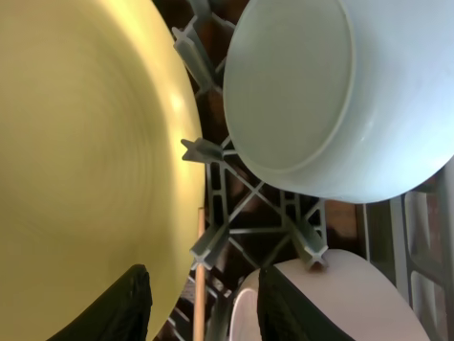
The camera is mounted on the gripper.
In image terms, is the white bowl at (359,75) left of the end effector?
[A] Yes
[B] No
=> B
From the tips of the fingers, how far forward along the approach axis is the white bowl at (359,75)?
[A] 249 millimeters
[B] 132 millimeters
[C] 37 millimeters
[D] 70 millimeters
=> C
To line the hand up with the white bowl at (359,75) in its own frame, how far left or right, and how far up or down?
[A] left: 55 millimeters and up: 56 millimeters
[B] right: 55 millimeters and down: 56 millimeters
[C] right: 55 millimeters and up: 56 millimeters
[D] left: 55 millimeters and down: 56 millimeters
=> C
